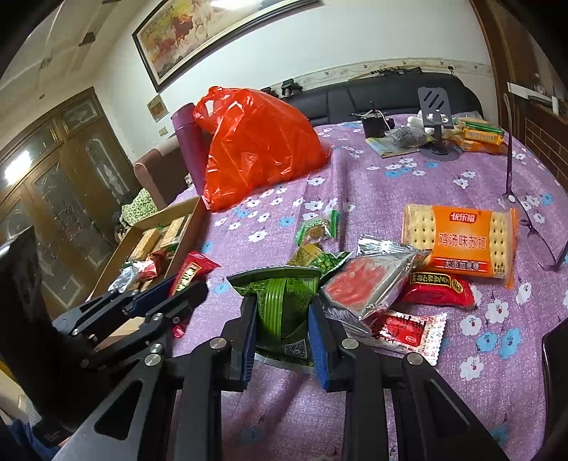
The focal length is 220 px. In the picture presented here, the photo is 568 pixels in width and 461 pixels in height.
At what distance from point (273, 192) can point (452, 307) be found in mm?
315

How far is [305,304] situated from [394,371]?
0.198 ft

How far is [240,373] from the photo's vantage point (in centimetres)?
6.8

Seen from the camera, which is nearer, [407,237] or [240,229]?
[407,237]

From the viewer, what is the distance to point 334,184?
290mm

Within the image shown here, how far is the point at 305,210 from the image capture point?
11.64 inches

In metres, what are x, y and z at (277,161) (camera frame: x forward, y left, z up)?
(0.361, 0.006, 0.145)

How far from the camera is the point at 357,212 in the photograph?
0.257 metres

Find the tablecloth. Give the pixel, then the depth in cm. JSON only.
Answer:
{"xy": [355, 184], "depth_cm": 30.0}

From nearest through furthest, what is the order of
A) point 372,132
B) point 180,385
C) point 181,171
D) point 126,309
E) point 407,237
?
point 180,385 → point 126,309 → point 407,237 → point 372,132 → point 181,171

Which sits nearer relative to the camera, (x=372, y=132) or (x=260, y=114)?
(x=260, y=114)

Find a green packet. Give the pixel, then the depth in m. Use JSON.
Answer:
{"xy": [284, 301], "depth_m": 0.110}

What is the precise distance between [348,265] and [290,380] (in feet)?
0.337

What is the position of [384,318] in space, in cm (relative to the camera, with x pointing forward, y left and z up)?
(13.5, -7.3, -5.2)

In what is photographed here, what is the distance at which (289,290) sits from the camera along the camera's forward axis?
0.371 ft

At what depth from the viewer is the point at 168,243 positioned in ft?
1.071

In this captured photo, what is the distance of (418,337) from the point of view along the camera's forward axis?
117 mm

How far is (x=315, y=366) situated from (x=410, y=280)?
11.3cm

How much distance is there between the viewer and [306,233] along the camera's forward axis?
248mm
